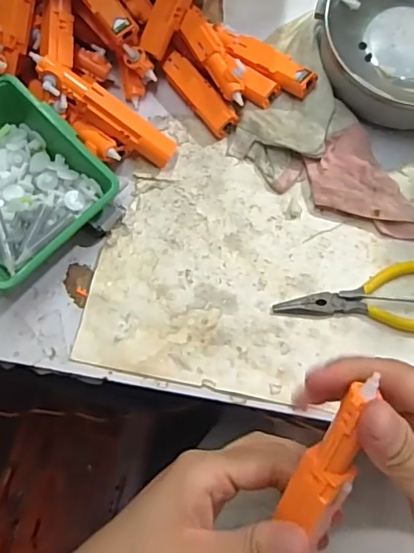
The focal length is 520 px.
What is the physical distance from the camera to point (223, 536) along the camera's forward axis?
0.862 ft

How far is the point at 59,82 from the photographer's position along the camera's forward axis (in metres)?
0.37

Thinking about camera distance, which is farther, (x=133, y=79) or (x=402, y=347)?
(x=133, y=79)

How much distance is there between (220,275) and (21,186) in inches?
6.52

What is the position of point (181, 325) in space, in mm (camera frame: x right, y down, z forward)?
(-18, 31, 384)

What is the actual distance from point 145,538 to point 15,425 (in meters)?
0.78

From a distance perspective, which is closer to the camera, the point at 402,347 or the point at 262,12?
the point at 402,347

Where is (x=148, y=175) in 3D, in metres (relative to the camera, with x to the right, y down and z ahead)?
(-0.047, -0.083, 0.416)

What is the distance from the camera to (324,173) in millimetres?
405

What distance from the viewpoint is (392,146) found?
42.1 cm

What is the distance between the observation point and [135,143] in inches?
15.59

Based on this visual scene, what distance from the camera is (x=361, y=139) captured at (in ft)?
1.34

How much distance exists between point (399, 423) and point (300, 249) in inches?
7.51

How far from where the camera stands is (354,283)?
394 mm

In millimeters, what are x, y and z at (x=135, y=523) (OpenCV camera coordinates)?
(-34, 112, 275)

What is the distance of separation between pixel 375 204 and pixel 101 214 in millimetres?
208

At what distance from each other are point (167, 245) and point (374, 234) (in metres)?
0.16

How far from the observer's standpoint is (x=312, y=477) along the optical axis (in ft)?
0.82

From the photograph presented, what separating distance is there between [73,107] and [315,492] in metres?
0.30

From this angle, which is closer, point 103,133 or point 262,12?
point 103,133

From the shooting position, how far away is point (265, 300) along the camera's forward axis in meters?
0.39
